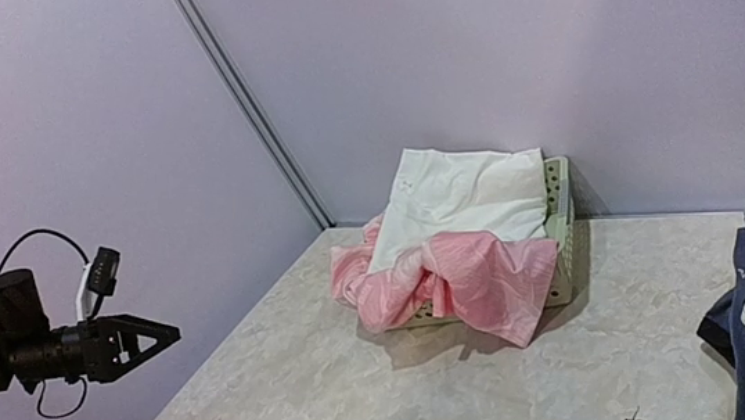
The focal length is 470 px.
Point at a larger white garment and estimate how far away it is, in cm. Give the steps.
Location: (490, 191)
Opposite edges: (385, 211), (545, 209)
Size in pixels = sqrt((545 - 385)^2 + (211 - 209)^2) = 160 px
Actual size ≈ 22.9 cm
Distance from the camera = focal length * actual size / size in pixels = 470 * 22.9 / 160 = 67.3 cm
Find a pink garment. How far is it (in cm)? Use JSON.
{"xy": [482, 280], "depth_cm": 48.2}
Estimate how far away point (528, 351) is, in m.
0.490
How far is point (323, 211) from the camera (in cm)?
105.1
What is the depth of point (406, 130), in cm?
74.5
